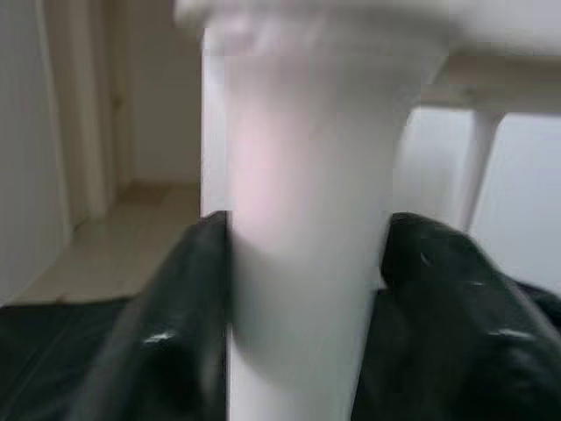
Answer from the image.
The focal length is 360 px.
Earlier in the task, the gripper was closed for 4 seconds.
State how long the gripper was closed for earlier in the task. The gripper was closed for 4 seconds.
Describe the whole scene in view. A thick, smooth white column with a wider top fills the middle of the view, with dark, shiny gripper-like parts on either side of it. Behind it are pale walls and a passage with a light floor, and a thinner white post stands on the right. The picture is rather blurry.
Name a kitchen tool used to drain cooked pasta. A colander
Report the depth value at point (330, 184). 6.8 cm
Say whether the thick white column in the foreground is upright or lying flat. Upright
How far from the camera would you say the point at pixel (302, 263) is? 7.4 cm
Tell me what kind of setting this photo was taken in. It was taken indoors, with pale walls and a passage with a light-coloured floor.
